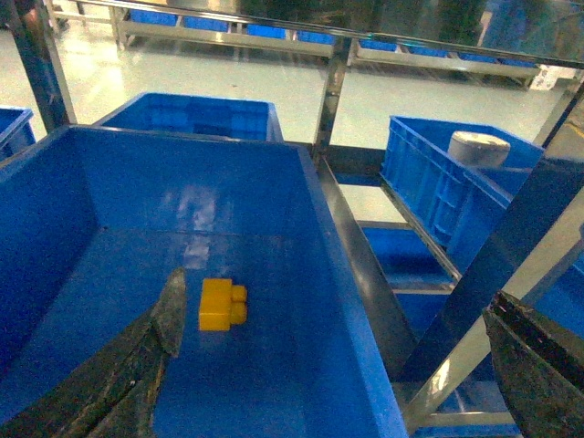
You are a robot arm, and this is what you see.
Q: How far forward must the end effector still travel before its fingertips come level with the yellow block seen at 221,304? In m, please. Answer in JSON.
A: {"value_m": 0.265}
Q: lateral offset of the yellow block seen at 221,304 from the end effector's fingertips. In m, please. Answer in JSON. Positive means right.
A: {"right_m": -0.103}
